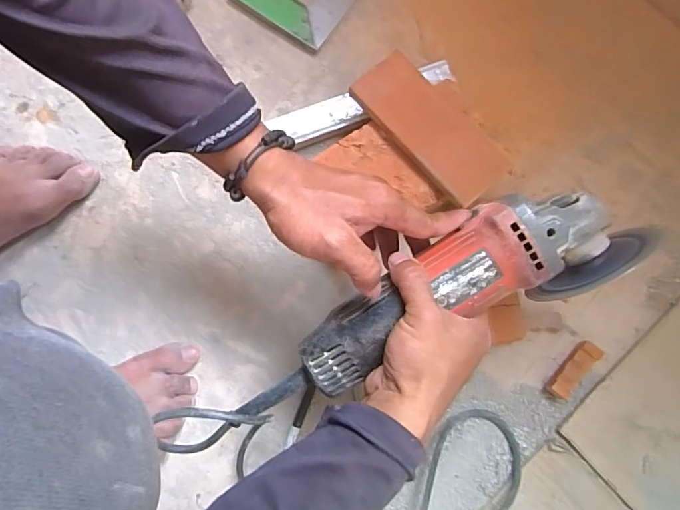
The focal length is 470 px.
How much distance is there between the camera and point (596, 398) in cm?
45.8

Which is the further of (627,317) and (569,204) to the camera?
(627,317)

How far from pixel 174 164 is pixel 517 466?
1.522 ft

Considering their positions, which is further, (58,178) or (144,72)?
(58,178)

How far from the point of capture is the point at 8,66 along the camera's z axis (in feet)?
1.747

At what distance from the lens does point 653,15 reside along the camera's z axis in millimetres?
523

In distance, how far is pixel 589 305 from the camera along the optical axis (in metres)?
0.479

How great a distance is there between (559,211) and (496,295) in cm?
7.3

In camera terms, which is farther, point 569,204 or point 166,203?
point 166,203

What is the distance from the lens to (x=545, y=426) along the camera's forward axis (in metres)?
0.455

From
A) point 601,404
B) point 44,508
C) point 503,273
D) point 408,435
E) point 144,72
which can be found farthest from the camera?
point 601,404

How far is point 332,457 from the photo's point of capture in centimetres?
28.3

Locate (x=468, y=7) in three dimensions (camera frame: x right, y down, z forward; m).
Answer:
(0.147, -0.284, 0.538)

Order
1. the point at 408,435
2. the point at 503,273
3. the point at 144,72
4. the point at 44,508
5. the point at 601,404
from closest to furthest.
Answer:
the point at 44,508
the point at 144,72
the point at 408,435
the point at 503,273
the point at 601,404

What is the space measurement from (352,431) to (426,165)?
25.5 cm

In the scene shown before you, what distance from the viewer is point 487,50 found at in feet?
1.740

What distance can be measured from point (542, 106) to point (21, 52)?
47.6 centimetres

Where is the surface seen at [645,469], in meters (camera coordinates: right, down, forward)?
(0.290, 0.204, 0.445)

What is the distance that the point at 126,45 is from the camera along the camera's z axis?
0.793 feet

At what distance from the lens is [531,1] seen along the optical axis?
0.533 meters

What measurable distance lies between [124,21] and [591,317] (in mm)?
474

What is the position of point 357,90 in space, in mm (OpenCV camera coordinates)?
(17, -160, 455)

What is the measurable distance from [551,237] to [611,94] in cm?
29.4
